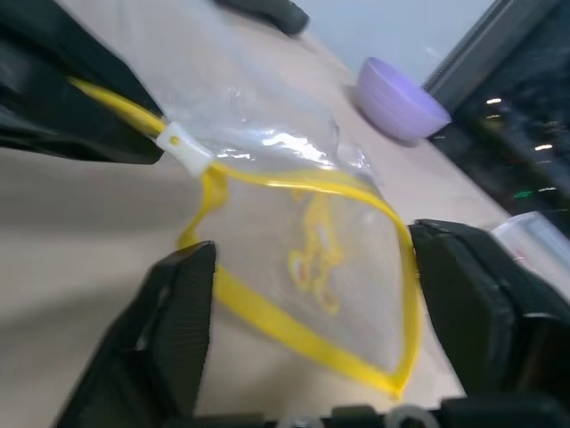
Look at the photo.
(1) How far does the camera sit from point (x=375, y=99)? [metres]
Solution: 0.408 metres
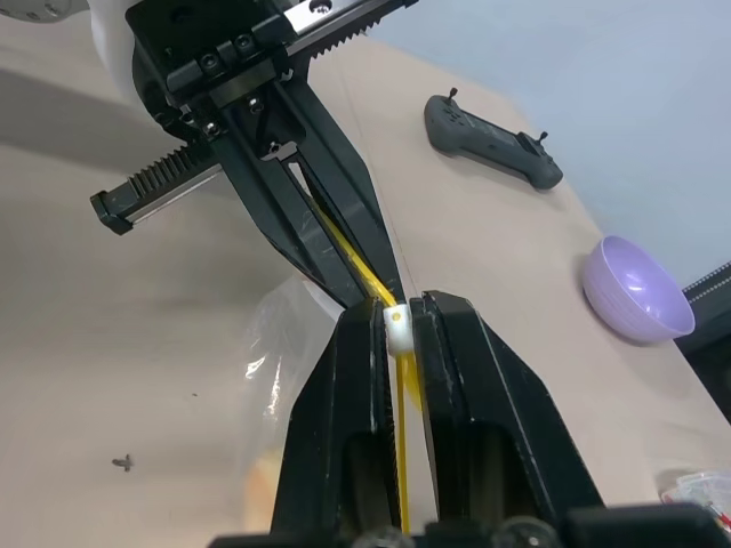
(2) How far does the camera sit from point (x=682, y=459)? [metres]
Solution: 0.420 metres
